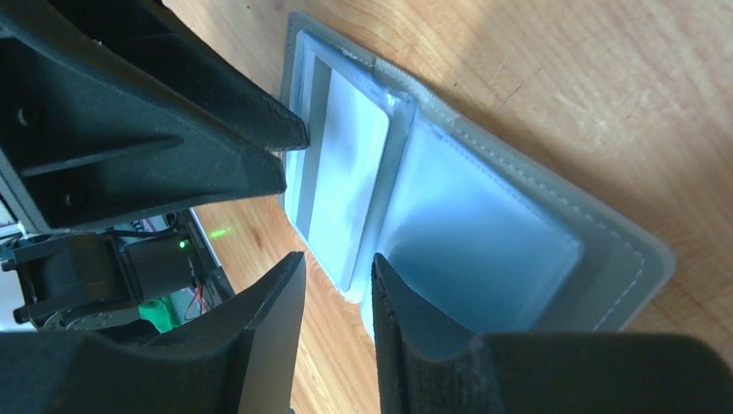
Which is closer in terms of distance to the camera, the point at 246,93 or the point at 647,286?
the point at 647,286

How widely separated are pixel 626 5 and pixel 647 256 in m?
0.051

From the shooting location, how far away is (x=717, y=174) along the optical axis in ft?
0.256

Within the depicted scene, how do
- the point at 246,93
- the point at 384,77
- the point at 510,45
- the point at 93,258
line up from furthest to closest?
the point at 93,258, the point at 246,93, the point at 384,77, the point at 510,45

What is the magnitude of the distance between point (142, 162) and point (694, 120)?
0.148 meters

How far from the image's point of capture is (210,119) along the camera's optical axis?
13.3 centimetres

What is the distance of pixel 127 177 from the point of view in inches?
5.51

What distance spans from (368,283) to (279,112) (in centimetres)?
7.9

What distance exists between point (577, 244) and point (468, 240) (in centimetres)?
3.1

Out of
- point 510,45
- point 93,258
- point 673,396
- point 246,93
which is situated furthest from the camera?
point 93,258

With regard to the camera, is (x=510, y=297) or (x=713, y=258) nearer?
(x=713, y=258)

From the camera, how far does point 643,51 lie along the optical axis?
82 millimetres

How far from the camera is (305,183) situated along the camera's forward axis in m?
0.184

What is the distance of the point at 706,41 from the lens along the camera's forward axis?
0.074 metres

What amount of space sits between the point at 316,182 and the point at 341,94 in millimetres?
43

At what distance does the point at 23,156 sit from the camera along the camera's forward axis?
0.406ft

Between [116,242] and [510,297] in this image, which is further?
[116,242]

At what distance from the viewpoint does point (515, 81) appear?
10.4 centimetres

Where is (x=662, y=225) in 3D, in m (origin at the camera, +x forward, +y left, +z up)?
(0.087, -0.061, -0.004)

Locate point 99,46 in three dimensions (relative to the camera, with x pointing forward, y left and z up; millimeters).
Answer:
(121, 80, 48)

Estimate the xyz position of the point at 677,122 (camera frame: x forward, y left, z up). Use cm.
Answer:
(8.1, -5.9, 1.6)

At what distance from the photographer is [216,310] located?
0.091 m

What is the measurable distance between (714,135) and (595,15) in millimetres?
32
